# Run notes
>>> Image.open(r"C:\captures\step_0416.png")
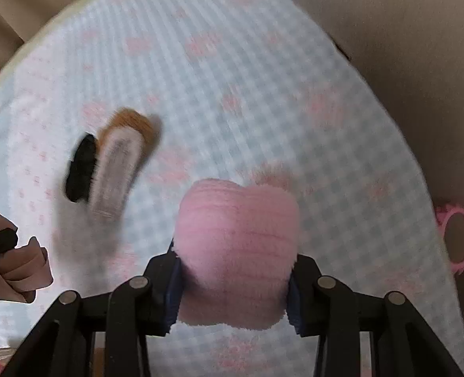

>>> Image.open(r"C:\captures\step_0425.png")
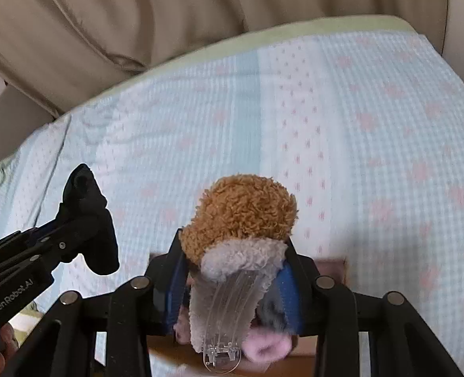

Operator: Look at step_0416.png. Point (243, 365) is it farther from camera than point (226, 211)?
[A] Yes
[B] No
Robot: [A] Yes
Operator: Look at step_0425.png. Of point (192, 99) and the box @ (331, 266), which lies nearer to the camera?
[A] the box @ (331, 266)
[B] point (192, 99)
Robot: [A] the box @ (331, 266)
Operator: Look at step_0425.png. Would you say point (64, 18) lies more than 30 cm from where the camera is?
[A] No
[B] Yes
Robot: [B] Yes
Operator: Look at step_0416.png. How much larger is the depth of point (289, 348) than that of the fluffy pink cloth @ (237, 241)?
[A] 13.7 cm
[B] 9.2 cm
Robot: [B] 9.2 cm
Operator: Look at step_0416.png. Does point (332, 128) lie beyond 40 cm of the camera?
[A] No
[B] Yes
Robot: [A] No
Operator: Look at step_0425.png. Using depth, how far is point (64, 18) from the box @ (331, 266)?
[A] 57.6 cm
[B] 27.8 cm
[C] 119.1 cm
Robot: [C] 119.1 cm
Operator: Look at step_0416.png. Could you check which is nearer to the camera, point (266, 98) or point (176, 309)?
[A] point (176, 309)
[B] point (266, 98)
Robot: [A] point (176, 309)
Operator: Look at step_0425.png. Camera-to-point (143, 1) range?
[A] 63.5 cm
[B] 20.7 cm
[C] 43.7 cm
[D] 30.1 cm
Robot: [A] 63.5 cm
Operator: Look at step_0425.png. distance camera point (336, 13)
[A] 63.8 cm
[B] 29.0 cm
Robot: [A] 63.8 cm
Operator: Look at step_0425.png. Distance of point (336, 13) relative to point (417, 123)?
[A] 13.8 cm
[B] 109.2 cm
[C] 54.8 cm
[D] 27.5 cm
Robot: [C] 54.8 cm
